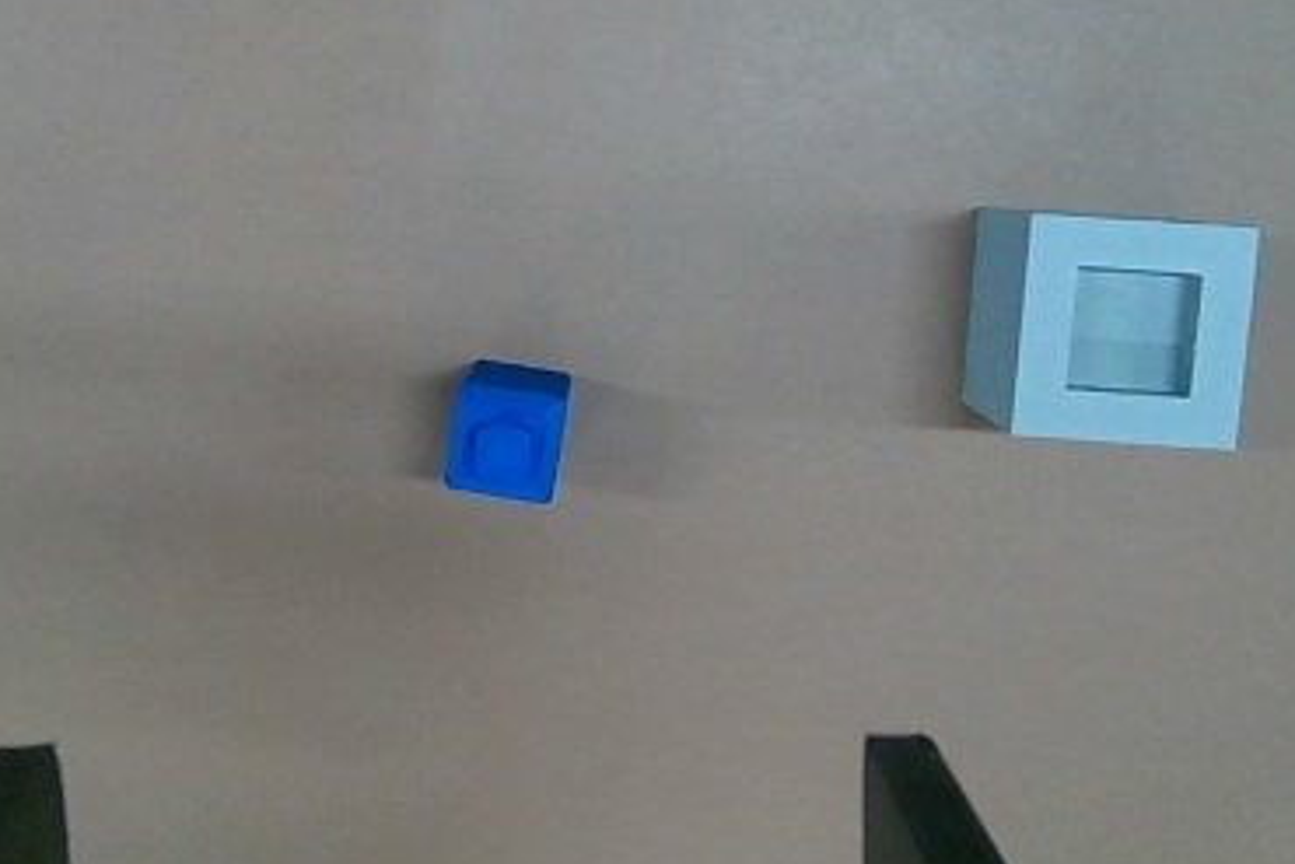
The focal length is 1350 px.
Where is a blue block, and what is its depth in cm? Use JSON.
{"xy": [512, 414], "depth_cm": 56.1}
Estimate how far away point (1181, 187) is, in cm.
61.0
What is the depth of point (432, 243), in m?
0.625
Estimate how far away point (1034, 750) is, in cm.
63.1
